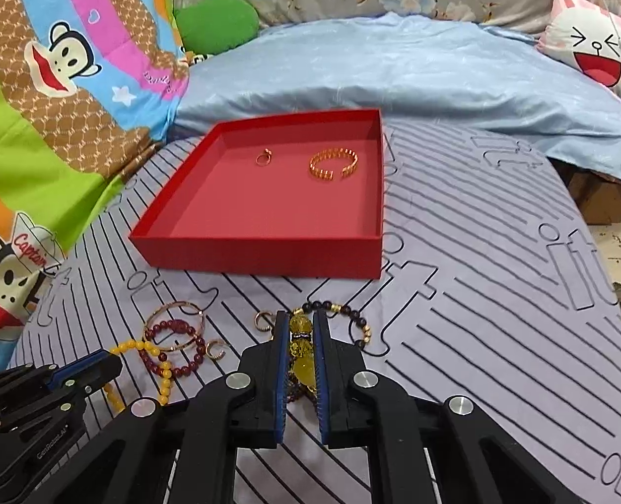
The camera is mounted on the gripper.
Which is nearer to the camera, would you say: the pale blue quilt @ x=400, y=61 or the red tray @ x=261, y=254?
red tray
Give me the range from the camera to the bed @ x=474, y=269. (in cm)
24.0
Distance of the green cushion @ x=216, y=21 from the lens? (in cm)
87.8
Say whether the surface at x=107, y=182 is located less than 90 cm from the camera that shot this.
Yep.
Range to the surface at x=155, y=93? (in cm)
58.1
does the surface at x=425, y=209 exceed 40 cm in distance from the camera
Nope.
